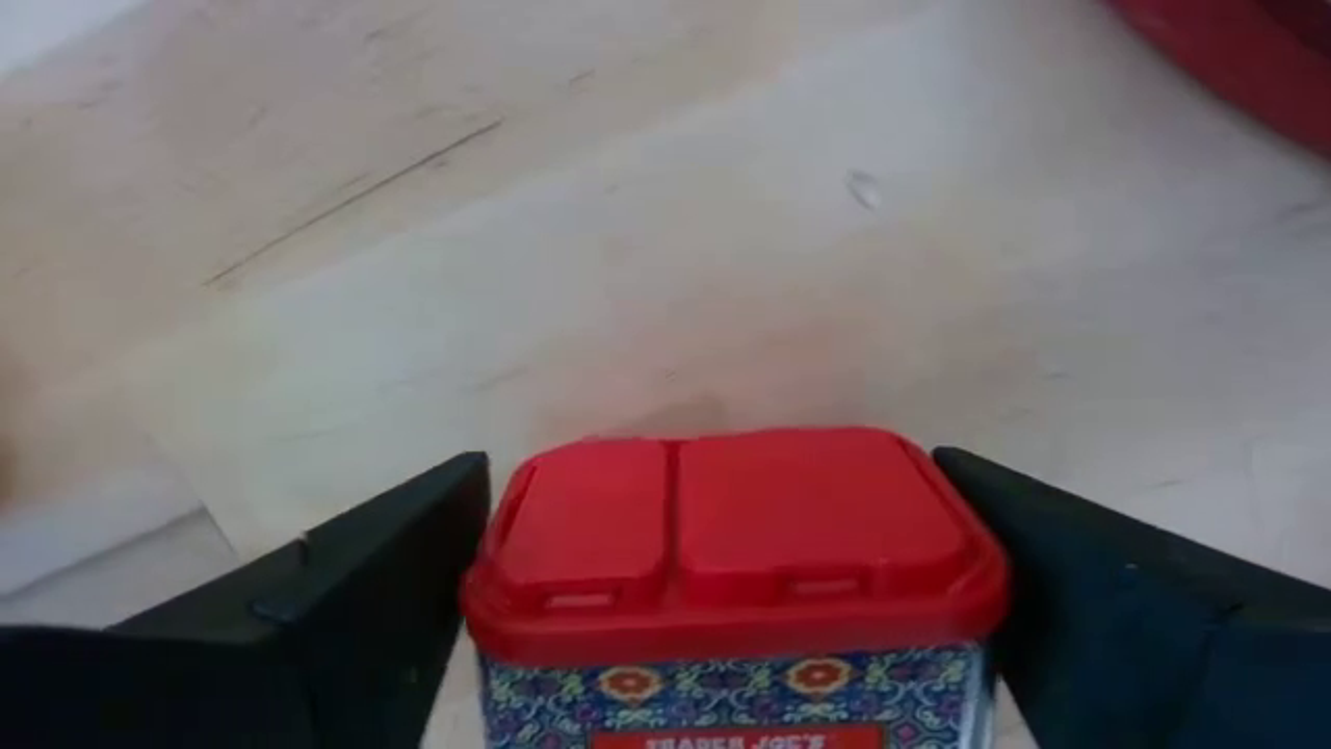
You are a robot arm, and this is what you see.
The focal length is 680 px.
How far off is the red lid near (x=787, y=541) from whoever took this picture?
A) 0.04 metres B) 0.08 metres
B
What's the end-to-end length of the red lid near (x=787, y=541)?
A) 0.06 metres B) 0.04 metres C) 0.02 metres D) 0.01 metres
A
